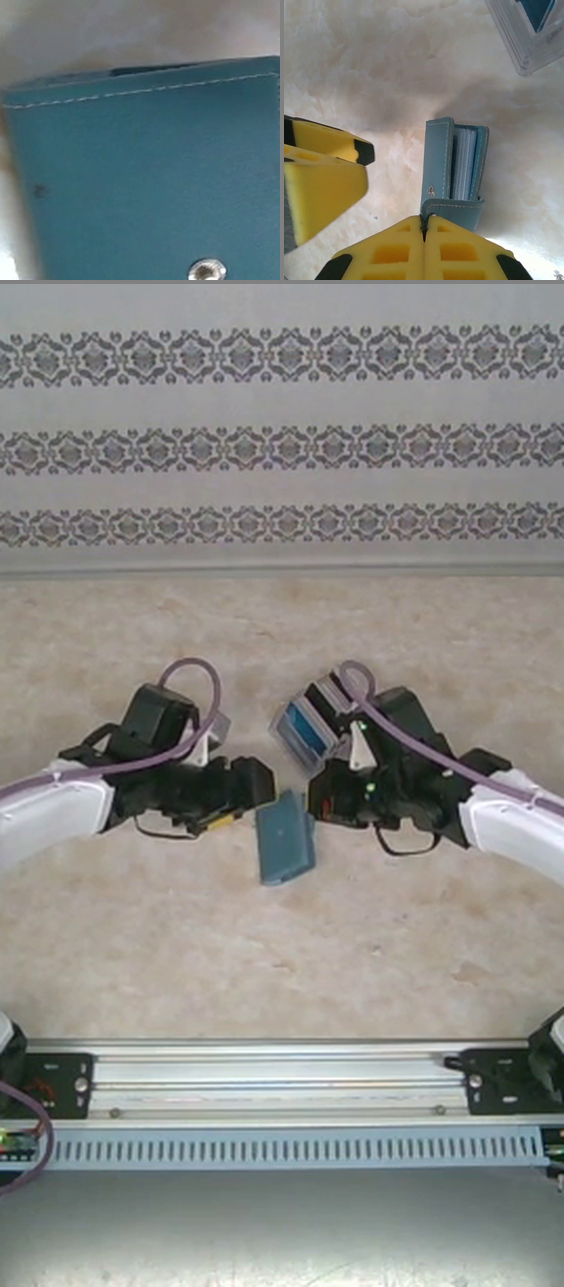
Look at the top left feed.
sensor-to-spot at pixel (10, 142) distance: 5.4 inches
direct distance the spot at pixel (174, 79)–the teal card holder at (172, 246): 1.6 inches
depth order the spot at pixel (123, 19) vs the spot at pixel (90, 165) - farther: the spot at pixel (123, 19)
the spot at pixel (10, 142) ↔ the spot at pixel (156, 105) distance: 1.4 inches
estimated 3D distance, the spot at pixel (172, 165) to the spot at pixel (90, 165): 0.7 inches
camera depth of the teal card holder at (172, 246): 5.5 inches
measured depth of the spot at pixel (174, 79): 4.9 inches
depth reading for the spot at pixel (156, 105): 5.0 inches
